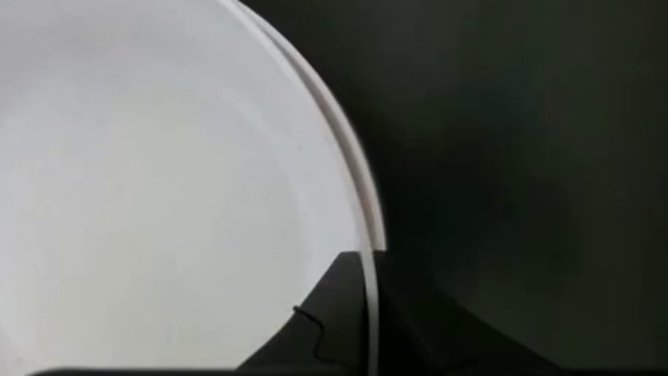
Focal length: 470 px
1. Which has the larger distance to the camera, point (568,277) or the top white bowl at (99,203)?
point (568,277)
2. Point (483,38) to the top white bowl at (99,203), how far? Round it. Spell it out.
six inches
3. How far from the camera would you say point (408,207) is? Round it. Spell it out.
eight inches
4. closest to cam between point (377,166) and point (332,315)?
point (332,315)
